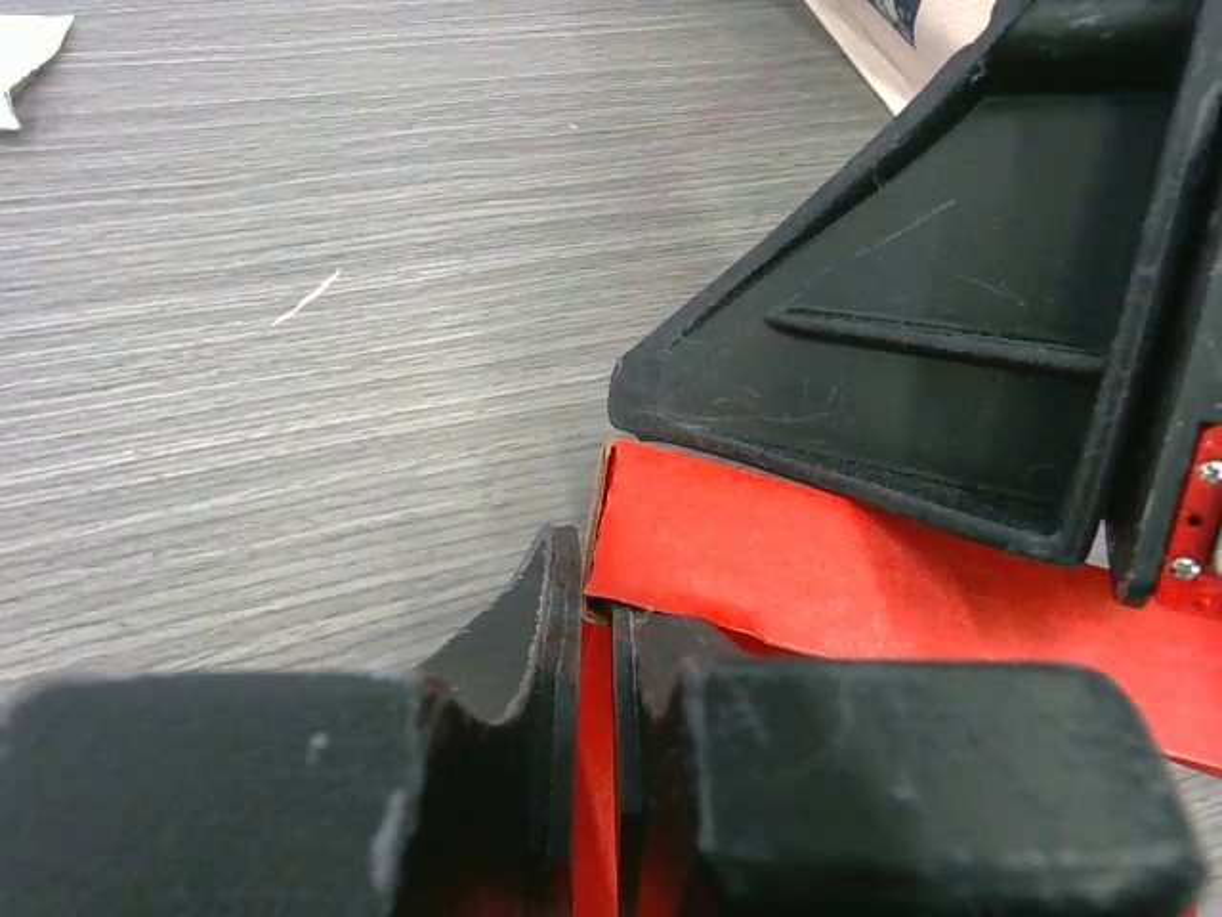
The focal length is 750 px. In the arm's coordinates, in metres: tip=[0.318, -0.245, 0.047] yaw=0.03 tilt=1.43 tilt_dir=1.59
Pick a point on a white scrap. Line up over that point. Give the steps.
White scrap: pixel (31, 39)
Going straight down, the gripper lands at: (596, 554)
Offset right in the picture ≈ -0.189 m
Offset up in the picture ≈ 0.190 m
Picture right, in the arm's axes = (cos(yaw), sin(yaw)) = (cos(0.03), sin(0.03)) = (1.000, 0.030)
Picture up, in the arm's axes = (-sin(yaw), cos(yaw)) = (-0.030, 1.000)
Move = offset right × picture right + offset up × picture up = -0.189 × (1.000, 0.030) + 0.190 × (-0.030, 1.000) = (-0.195, 0.184) m
New position = tip + move = (0.318, -0.245) + (-0.195, 0.184) = (0.123, -0.061) m
Length of the move = √((-0.195)² + 0.184²) = 0.268 m
Lined up before the move (within 0.02 m)? 0.268 ≥ 0.02, so no
